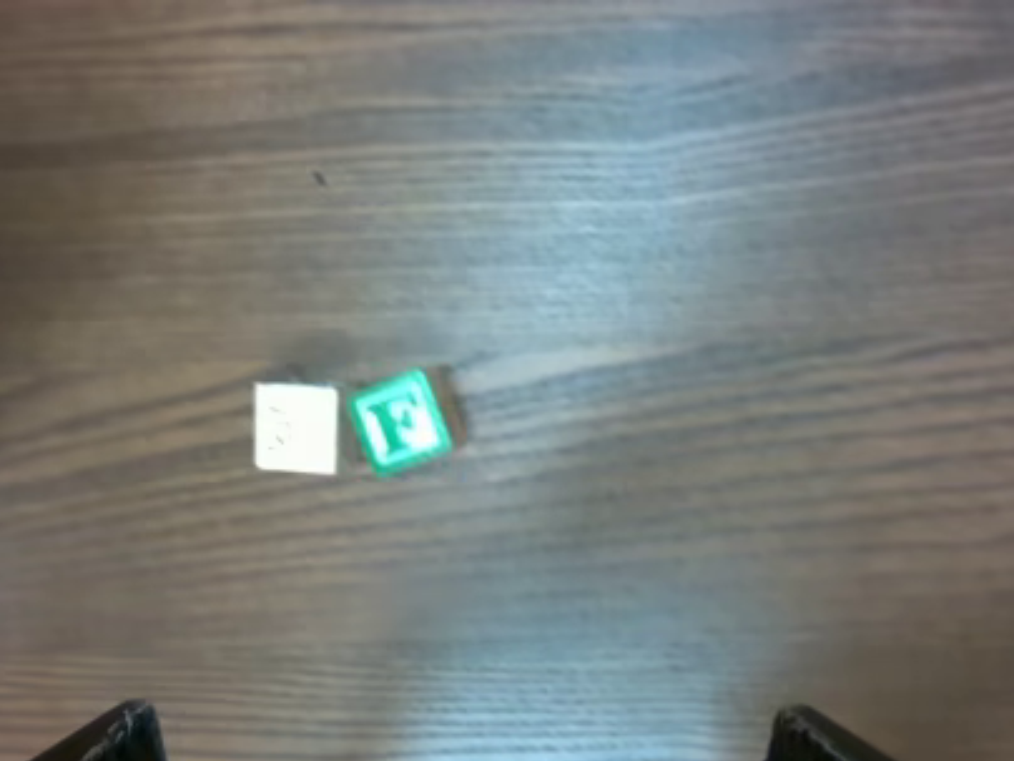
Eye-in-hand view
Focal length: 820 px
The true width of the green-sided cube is 2.9 cm.
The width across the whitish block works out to 3.0 cm.
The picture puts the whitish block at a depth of 28.5 cm.
